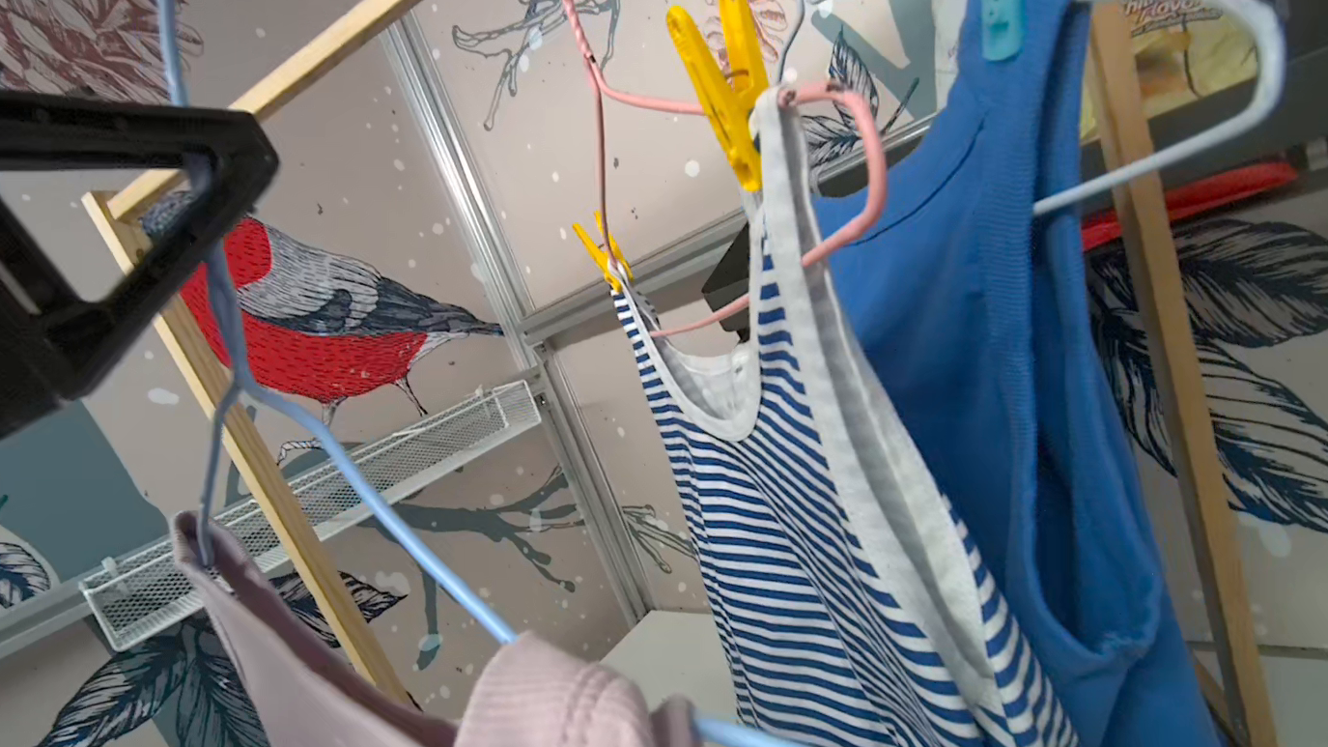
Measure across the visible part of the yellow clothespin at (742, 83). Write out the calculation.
True size ≈ 2.2 cm
Endpoints: (698, 98), (767, 75)
Size in the image = √((767 − 698)² + (98 − 75)²) = 73 px
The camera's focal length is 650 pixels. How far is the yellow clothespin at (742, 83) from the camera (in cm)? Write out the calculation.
Distance = focal length × true size ÷ size in the image = 650 × 2.2 ÷ 73 = 19.6 cm
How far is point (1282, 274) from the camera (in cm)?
44.5
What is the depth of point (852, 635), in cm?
31.0
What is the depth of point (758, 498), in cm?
37.9
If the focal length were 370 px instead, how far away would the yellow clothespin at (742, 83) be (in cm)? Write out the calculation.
Distance = focal length × true size ÷ size in the image = 370 × 2.2 ÷ 73 = 11.2 cm
